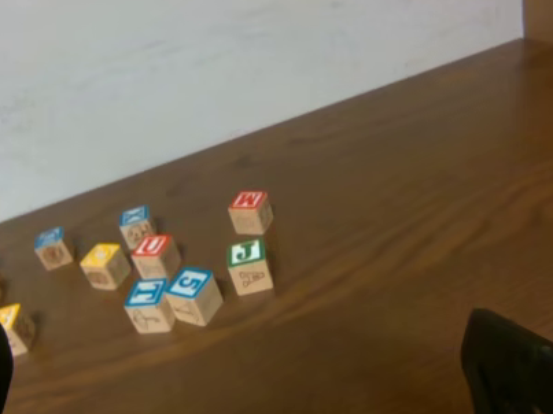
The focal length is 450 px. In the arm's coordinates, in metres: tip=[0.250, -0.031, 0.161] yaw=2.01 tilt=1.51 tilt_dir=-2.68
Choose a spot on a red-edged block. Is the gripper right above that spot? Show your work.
Red-edged block: at (157, 254)
Spot straight below the gripper: below the image
Offset right in the image ≈ -0.106 m
Offset up in the image ≈ 0.252 m
Image right, in the arm's axes = (cos(yaw), sin(yaw)) = (cos(2.01), sin(2.01)) = (-0.425, 0.905)
Image up, in the arm's axes = (-sin(yaw), cos(yaw)) = (-0.905, -0.425)
Move = offset right · image right + offset up · image up = -0.106 · (-0.425, 0.905) + 0.252 · (-0.905, -0.425) = (-0.183, -0.203) m
Target = tip + move = (0.250, -0.031) + (-0.183, -0.203) = (0.067, -0.234) m
Length of the move = √((-0.183)² + (-0.203)²) = 0.273 m
Lined up (within 0.02 m)? 0.273 ≥ 0.02, so no
